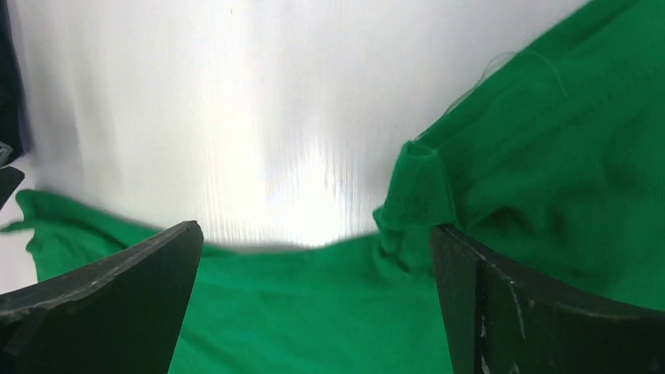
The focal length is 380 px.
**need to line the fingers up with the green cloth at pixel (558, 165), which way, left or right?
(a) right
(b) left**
a

